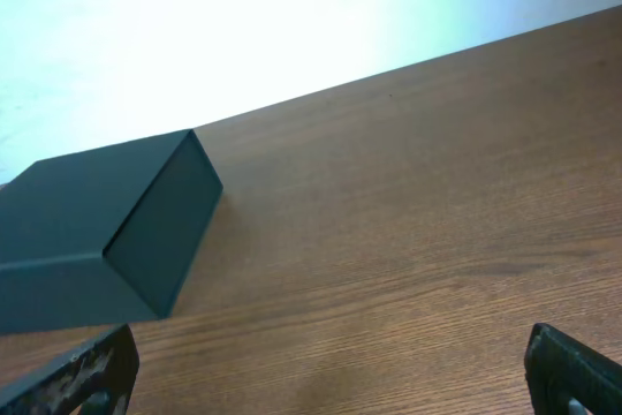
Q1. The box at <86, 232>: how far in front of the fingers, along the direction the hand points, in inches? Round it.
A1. ~7 in

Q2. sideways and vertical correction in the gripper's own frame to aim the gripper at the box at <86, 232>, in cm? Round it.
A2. 19 cm left, then 6 cm down

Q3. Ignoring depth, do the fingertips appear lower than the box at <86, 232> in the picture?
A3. yes

